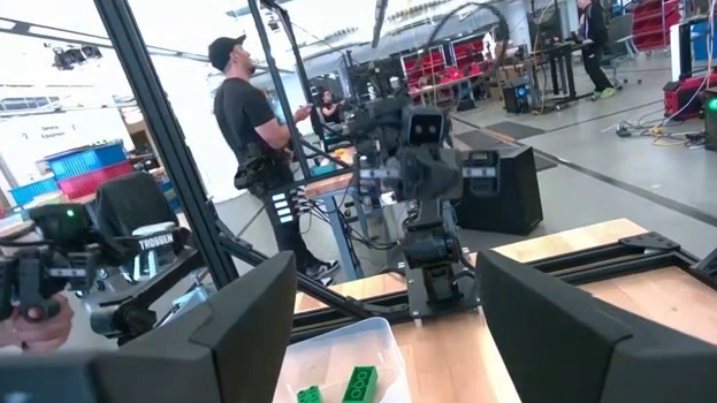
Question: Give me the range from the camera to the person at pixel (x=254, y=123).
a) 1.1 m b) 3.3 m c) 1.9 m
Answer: c

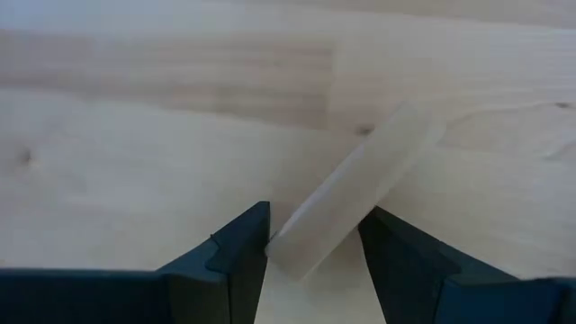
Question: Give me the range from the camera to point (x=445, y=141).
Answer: 0.1 m.

